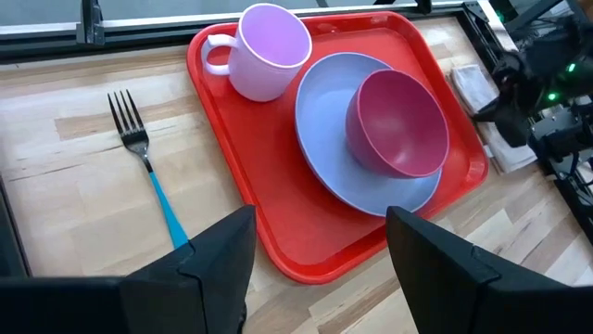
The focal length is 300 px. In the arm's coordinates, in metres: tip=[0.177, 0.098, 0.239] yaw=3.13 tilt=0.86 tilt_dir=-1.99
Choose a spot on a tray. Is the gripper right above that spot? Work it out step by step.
Tray: at (320, 237)
Where the gripper would land: (210, 276)
Gap right in the picture ≈ 0.130 m
Gap up in the picture ≈ 0.051 m
Picture right, in the arm's axes = (cos(yaw), sin(yaw)) = (cos(3.13), sin(3.13)) = (-1.000, 0.012)
Picture up, in the arm's axes = (-sin(yaw), cos(yaw)) = (-0.012, -1.000)
Move = gap right × picture right + gap up × picture up = 0.130 × (-1.000, 0.012) + 0.051 × (-0.012, -1.000) = (-0.131, -0.049) m
Goal = tip + move = (0.177, 0.098) + (-0.131, -0.049) = (0.046, 0.049) m
Distance to move = √((-0.131)² + (-0.049)²) = 0.140 m
Lined up (within 0.02 m)? 0.140 ≥ 0.02, so no
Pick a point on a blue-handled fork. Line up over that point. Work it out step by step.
Blue-handled fork: at (132, 134)
Where the gripper would land: (210, 276)
Gap right in the picture ≈ -0.102 m
Gap up in the picture ≈ 0.142 m
Picture right, in the arm's axes = (cos(yaw), sin(yaw)) = (cos(3.13), sin(3.13)) = (-1.000, 0.012)
Picture up, in the arm's axes = (-sin(yaw), cos(yaw)) = (-0.012, -1.000)
Move = gap right × picture right + gap up × picture up = -0.102 × (-1.000, 0.012) + 0.142 × (-0.012, -1.000) = (0.100, -0.143) m
Goal = tip + move = (0.177, 0.098) + (0.100, -0.143) = (0.277, -0.045) m
Distance to move = √(0.100² + (-0.143)²) = 0.174 m
Lined up already (within 0.02 m)? 0.174 ≥ 0.02, so no
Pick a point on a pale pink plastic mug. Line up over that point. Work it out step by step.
Pale pink plastic mug: at (271, 43)
Where the gripper would land: (210, 276)
Gap right in the picture ≈ 0.033 m
Gap up in the picture ≈ 0.276 m
Picture right, in the arm's axes = (cos(yaw), sin(yaw)) = (cos(3.13), sin(3.13)) = (-1.000, 0.012)
Picture up, in the arm's axes = (-sin(yaw), cos(yaw)) = (-0.012, -1.000)
Move = gap right × picture right + gap up × picture up = 0.033 × (-1.000, 0.012) + 0.276 × (-0.012, -1.000) = (-0.036, -0.276) m
Goal = tip + move = (0.177, 0.098) + (-0.036, -0.276) = (0.141, -0.178) m
Distance to move = √((-0.036)² + (-0.276)²) = 0.278 m
Lined up already (within 0.02 m)? 0.278 ≥ 0.02, so no
